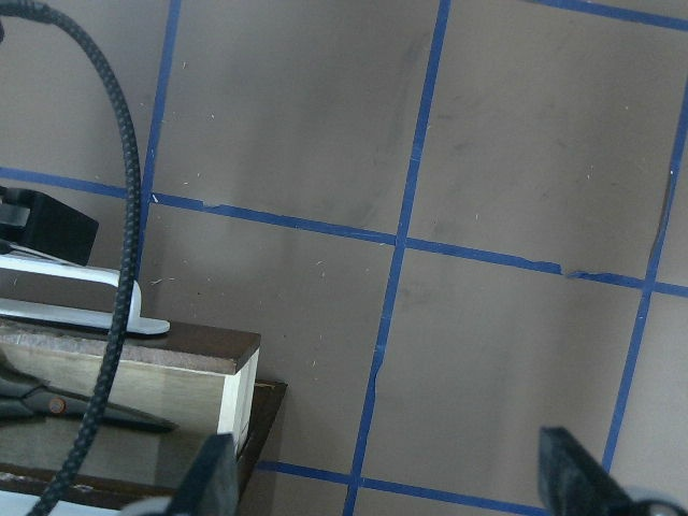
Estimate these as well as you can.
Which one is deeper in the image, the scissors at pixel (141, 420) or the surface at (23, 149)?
the surface at (23, 149)
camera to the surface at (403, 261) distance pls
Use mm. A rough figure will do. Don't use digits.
four hundred seventy millimetres
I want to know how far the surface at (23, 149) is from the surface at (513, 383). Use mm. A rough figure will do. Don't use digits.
five hundred thirteen millimetres
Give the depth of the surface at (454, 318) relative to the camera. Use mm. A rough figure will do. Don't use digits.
four hundred seventy-four millimetres
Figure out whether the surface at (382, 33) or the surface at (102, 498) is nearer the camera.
the surface at (102, 498)
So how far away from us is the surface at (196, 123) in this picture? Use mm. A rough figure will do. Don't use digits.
four hundred sixty-two millimetres
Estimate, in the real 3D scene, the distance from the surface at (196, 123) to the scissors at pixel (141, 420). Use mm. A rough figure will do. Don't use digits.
two hundred sixty-four millimetres
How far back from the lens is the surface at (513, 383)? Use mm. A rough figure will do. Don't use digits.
four hundred seventy-eight millimetres
